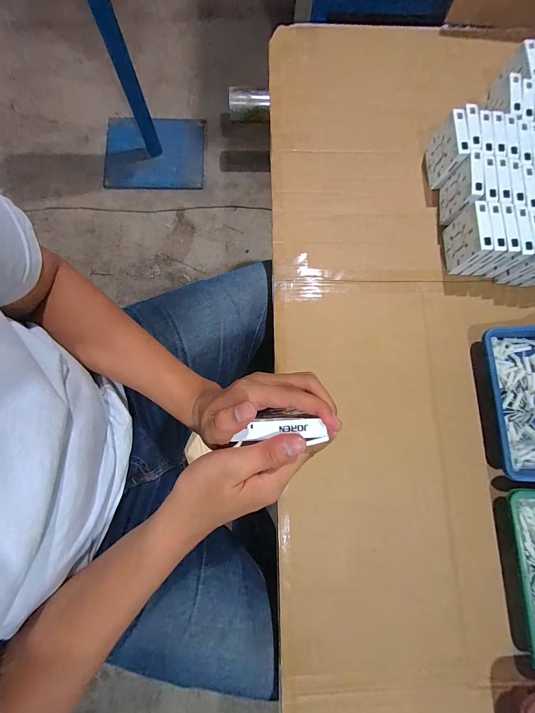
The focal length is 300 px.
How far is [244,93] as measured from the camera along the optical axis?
1.16 m

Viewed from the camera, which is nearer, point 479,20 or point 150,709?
point 479,20

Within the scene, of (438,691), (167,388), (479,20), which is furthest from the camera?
(479,20)

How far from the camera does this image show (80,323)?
32.9cm

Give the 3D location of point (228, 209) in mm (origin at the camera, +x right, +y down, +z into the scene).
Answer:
(-179, -683, 1391)

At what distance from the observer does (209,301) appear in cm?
50.6

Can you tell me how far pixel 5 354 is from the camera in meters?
0.22

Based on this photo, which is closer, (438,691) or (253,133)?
(438,691)

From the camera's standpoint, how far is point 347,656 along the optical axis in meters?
0.43

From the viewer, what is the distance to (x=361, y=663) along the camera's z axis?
16.75 inches

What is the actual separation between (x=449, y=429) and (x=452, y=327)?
17.7 centimetres

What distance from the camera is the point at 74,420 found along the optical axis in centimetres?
29.7

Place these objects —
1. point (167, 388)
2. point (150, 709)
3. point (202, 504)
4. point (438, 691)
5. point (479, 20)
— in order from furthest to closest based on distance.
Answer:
point (150, 709)
point (479, 20)
point (438, 691)
point (167, 388)
point (202, 504)

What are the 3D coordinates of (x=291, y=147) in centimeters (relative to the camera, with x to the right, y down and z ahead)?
(4.6, -40.6, 58.1)

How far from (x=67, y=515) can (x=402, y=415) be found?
1.570ft

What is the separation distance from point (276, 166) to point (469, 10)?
23.11 inches

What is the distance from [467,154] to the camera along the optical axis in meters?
0.50

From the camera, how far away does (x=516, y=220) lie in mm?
476

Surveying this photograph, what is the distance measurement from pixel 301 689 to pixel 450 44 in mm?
1207

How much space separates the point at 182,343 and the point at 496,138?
24.29 inches

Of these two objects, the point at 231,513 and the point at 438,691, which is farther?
the point at 438,691

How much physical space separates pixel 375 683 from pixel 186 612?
0.943 feet

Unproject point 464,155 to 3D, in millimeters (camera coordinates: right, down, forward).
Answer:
(330, -337, 502)
